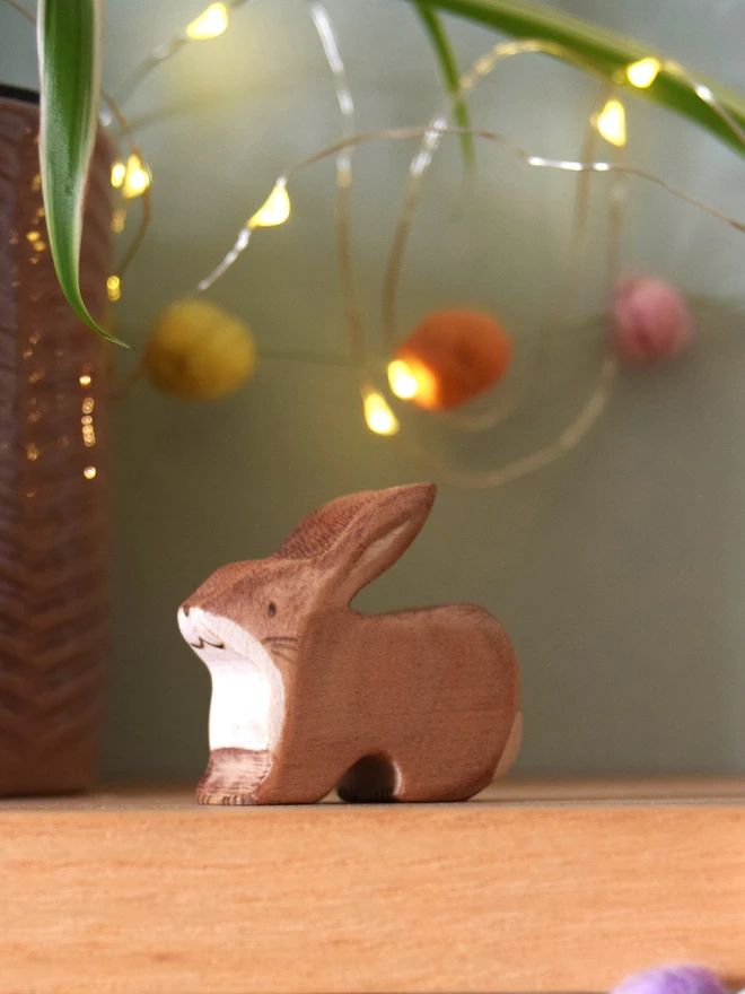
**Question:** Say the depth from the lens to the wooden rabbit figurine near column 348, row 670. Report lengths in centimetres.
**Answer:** 31.1 centimetres

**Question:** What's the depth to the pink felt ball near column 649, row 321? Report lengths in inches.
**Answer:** 16.4 inches

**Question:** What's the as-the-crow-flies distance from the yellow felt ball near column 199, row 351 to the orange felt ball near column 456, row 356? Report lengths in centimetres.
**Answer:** 6.1 centimetres

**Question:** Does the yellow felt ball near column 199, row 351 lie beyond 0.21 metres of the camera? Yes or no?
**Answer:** yes

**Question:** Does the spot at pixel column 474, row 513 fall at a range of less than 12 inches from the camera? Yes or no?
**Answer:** no

